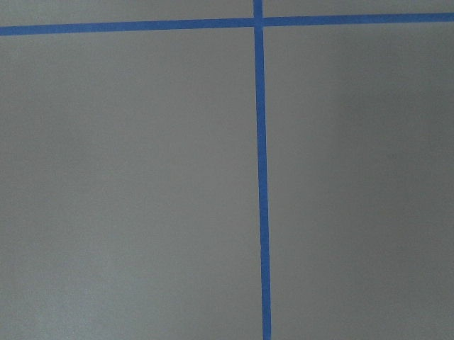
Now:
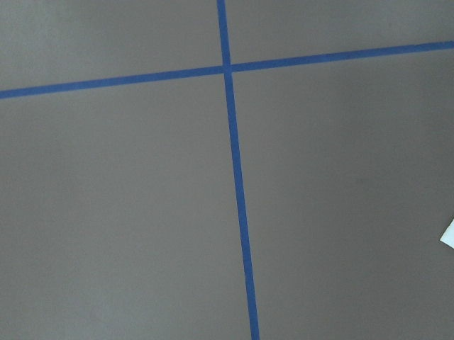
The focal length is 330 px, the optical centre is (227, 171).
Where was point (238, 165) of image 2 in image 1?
[261, 130]
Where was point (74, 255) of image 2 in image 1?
[78, 212]
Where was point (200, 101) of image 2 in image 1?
[225, 56]
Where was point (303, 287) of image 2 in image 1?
[319, 263]
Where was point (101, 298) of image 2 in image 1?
[105, 259]
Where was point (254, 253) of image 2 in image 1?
[270, 225]
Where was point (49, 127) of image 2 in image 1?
[57, 72]
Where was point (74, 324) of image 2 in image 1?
[76, 284]
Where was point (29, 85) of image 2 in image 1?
[36, 22]
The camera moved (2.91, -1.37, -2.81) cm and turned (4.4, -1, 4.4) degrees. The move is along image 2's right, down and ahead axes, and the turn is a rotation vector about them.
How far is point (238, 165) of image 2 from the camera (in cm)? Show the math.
In image 1: (261, 130)
Lens distortion: small
Corrected for the turn = (261, 130) rotated by (-4.4, 1, -4.4) degrees = (264, 153)
Parallax in x = 264 - 238 = 26 px
Pixels from centre = 264 - 227 = 37 px
Depth = (focal length * move right - pixels from centre * move ahead) / parallax = (330 * 2.91 - 37 * (-2.81)) / 26 = (960.3 - (-103.97)) / 26 = 1064.27 / 26 = 40.9 cm
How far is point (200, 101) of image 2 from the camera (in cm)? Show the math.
In image 1: (225, 56)
Lens distortion: small
Corrected for the turn = (225, 56) rotated by (-4.4, 1, -4.4) degrees = (223, 84)
Parallax in x = 223 - 200 = 23 px
Pixels from centre = 223 - 227 = -4 px
Depth = (focal length * move right - pixels from centre * move ahead) / parallax = (330 * 2.91 - (-4) * (-2.81)) / 23 = (960.3 - 11.24) / 23 = 949.06 / 23 = 41.3 cm
